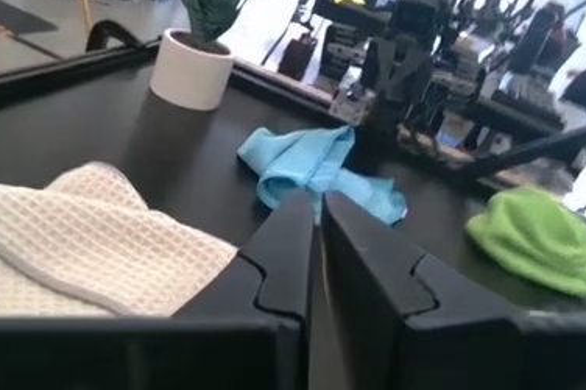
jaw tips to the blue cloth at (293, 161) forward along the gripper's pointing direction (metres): 0.374
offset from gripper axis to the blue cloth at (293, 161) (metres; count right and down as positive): [0.011, 0.152]
